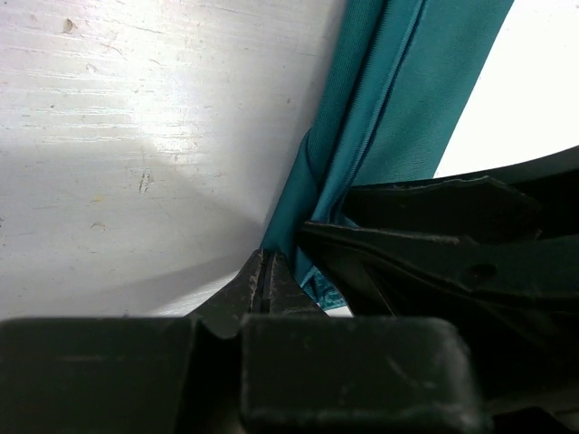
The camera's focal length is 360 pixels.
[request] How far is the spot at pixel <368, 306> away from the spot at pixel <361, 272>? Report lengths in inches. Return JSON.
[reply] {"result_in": 0.7}
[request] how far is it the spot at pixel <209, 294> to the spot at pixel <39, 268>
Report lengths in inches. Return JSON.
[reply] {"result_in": 2.5}
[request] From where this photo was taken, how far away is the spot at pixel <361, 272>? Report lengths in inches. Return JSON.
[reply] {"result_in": 4.6}
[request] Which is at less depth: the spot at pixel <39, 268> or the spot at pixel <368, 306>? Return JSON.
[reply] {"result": "spot at pixel <39, 268>"}
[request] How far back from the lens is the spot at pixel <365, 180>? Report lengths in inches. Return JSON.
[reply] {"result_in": 6.1}
